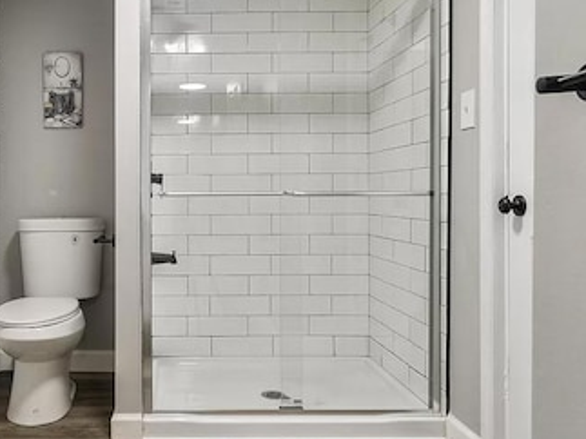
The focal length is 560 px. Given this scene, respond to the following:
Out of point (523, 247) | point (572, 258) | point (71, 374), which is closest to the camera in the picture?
point (572, 258)

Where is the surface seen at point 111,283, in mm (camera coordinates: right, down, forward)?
(-1041, 369, 3074)

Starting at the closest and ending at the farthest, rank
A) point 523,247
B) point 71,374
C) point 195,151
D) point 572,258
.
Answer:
point 572,258
point 523,247
point 195,151
point 71,374

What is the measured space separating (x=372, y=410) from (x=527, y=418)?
0.62 m

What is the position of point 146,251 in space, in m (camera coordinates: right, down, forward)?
(-0.60, 0.13, 2.22)

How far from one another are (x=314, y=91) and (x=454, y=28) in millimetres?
621

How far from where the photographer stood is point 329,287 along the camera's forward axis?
2.69 m

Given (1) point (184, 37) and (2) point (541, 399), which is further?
(1) point (184, 37)

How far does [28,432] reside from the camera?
7.27 feet

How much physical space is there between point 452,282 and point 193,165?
45.6 inches

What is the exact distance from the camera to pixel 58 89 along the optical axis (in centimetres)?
295

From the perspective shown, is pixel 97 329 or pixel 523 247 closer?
pixel 523 247

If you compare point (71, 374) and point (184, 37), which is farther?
point (71, 374)

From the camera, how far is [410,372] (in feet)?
8.48

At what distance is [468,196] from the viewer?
7.42 ft

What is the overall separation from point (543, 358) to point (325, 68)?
1.76 m

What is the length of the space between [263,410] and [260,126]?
1.24 metres

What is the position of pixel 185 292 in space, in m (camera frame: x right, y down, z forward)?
(-0.49, 0.33, 2.49)

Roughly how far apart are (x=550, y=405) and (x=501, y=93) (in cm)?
125

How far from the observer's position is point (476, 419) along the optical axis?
225 cm

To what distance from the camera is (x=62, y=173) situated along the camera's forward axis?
2.99 m

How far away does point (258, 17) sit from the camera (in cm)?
244

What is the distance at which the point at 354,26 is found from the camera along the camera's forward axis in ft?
8.41
